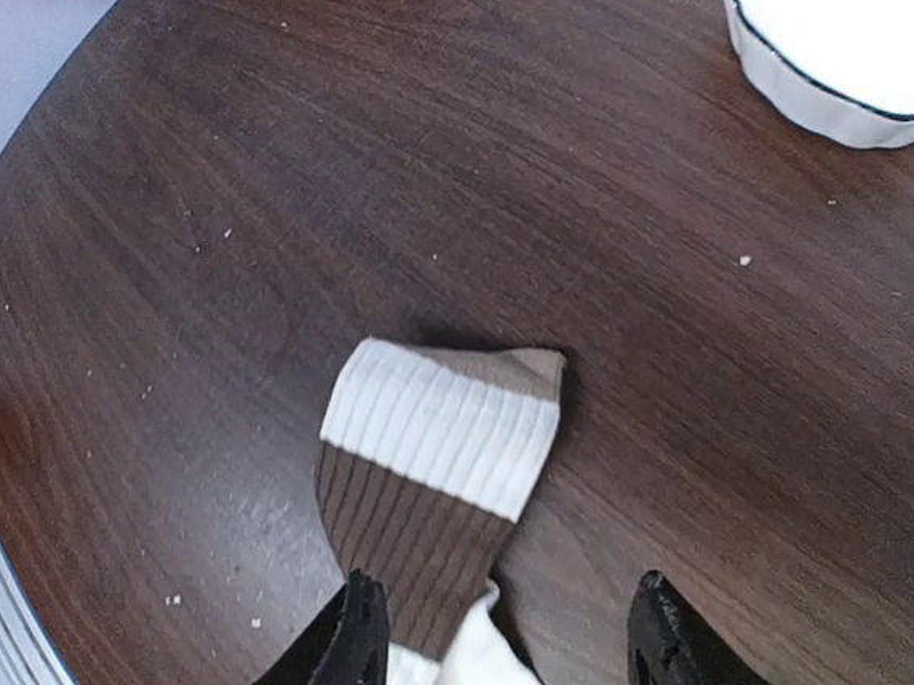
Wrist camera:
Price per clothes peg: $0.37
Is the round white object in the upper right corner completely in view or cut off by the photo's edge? Cut off by the edge
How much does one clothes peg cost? $0.37
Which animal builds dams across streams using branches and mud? The beaver
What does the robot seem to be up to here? It seems to be getting ready to pick up or move the striped fabric item.
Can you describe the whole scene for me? A ribbed, striped piece of fabric in brown and white, possibly a sock, lies on a dark wood-grain surface scattered with small pale specks. Two black gripper fingertips reach in from the bottom edge, and part of a round white object shows in the upper right corner.
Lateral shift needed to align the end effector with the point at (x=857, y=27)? Right 17.1 cm.
